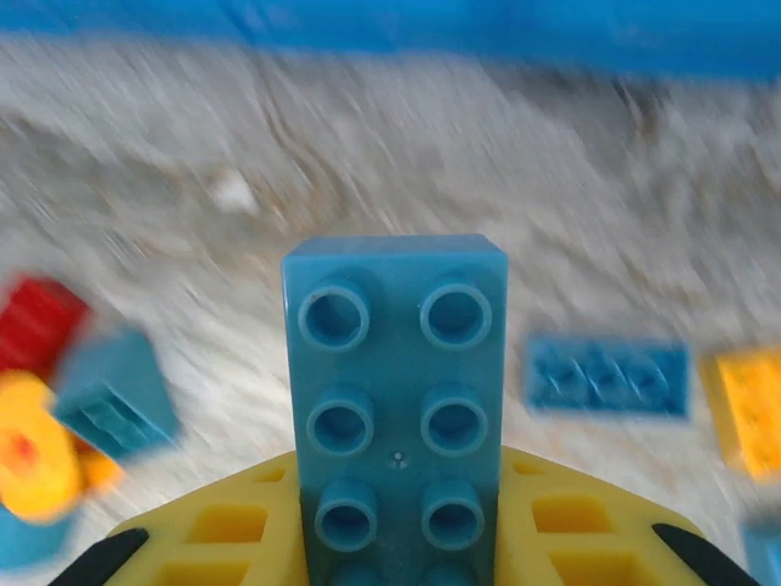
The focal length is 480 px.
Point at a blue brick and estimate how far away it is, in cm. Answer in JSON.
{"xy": [394, 320], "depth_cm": 6.6}
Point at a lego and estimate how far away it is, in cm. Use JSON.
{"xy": [115, 403], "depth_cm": 20.9}
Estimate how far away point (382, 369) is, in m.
0.07
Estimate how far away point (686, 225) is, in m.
0.21
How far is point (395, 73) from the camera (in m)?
0.23
